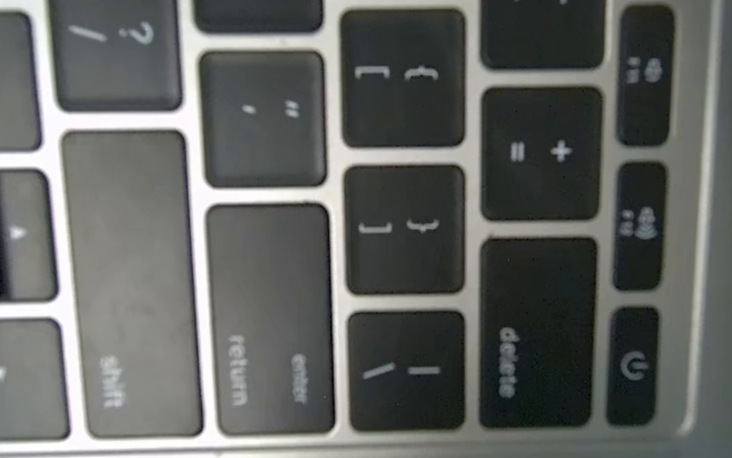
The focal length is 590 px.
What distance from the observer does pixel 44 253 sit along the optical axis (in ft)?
0.277

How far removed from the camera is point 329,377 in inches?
3.43

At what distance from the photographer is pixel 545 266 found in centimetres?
8.2

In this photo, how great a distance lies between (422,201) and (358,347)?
0.022 metres

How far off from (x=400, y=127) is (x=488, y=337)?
3.1 centimetres

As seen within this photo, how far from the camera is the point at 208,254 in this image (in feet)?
0.275

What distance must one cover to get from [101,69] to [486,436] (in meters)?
0.072

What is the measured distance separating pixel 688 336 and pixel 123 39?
0.288 ft

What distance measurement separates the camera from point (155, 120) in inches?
3.16

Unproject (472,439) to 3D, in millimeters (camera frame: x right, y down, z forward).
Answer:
(16, 29, 88)

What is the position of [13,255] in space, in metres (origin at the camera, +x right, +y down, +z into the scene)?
(-0.048, 0.003, 0.084)

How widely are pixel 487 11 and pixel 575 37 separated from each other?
1.3cm

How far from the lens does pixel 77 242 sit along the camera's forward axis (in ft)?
0.276

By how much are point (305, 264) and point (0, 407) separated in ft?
0.158

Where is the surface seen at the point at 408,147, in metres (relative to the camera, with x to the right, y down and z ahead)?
(0.006, -0.010, 0.080)

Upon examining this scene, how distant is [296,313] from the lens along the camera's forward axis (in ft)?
0.280

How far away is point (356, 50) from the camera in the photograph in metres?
0.078

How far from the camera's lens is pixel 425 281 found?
0.273 feet
